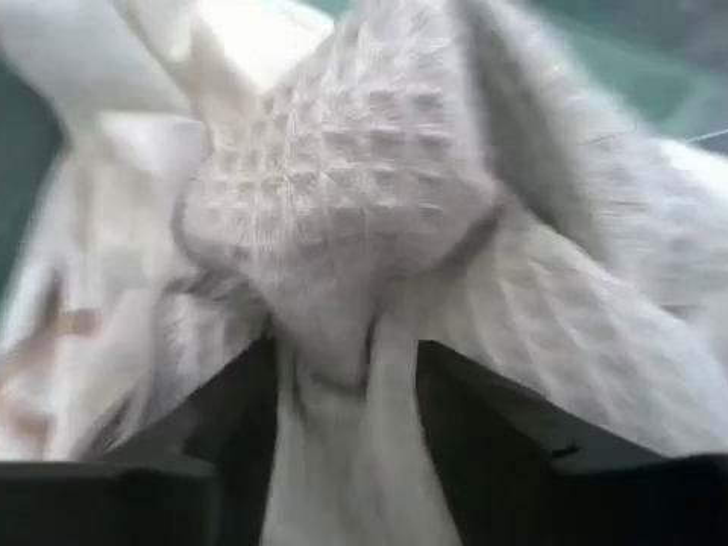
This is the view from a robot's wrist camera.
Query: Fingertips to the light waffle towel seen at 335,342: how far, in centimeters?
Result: 0.6 cm
